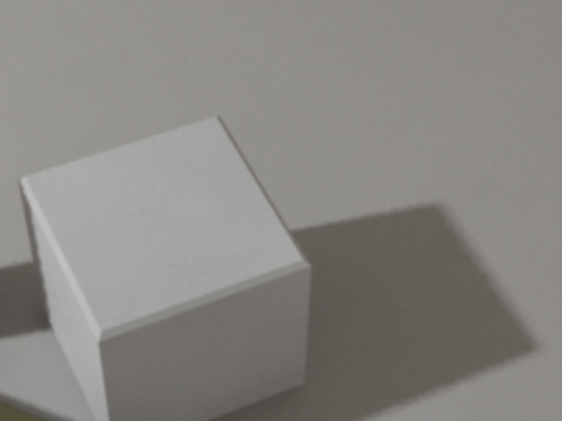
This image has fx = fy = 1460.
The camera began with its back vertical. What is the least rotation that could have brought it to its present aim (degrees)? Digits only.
50
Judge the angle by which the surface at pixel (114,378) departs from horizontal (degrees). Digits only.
90
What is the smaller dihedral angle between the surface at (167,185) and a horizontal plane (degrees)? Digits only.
0
